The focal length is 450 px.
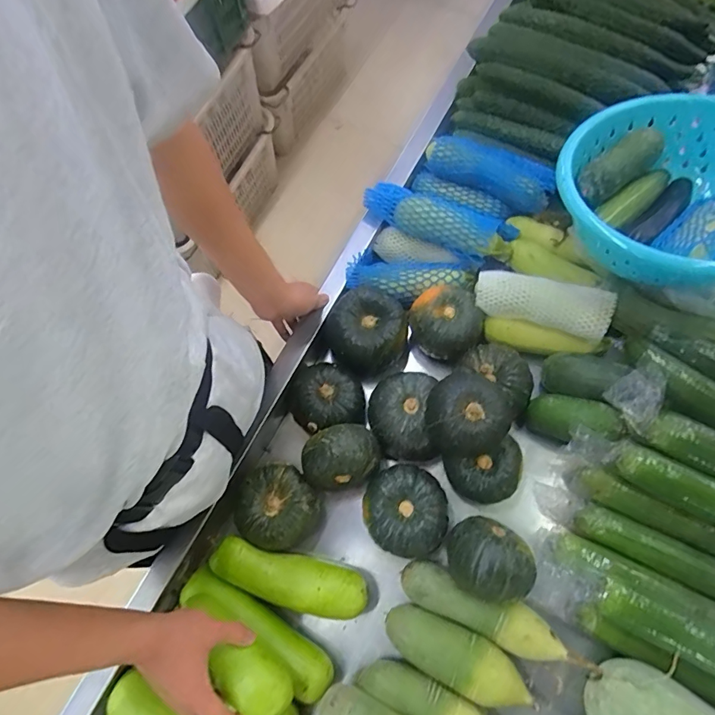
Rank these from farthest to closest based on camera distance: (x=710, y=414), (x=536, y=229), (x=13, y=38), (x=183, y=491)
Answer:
(x=536, y=229) > (x=710, y=414) > (x=183, y=491) > (x=13, y=38)

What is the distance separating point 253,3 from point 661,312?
120.8 centimetres

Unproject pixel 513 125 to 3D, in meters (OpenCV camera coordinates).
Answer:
(0.260, -0.386, 0.740)

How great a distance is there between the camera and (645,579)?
1.764 feet

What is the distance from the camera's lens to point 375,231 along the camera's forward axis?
29.31 inches

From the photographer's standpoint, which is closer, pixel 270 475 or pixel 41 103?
pixel 41 103

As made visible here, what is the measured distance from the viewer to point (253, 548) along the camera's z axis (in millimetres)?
582

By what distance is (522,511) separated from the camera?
62.9 cm

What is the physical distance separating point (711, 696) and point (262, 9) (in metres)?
1.572

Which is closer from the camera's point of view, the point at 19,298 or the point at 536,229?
the point at 19,298

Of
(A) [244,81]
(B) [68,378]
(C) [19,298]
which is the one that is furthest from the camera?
(A) [244,81]

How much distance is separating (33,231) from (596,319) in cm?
62.7

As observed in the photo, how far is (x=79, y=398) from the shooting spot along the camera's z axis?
0.980ft

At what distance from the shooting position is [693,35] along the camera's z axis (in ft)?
2.430

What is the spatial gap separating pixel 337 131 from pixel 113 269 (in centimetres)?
172.7

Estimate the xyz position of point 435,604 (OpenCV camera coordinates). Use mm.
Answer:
(95, 302, 546)

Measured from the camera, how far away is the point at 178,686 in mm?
443

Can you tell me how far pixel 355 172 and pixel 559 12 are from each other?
3.638ft

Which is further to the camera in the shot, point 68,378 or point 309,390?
point 309,390

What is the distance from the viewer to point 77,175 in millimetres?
244

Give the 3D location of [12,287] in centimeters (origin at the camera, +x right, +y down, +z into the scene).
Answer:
(-17.8, -3.6, 22.9)

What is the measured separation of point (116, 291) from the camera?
0.963 feet

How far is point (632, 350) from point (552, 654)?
15.39 inches
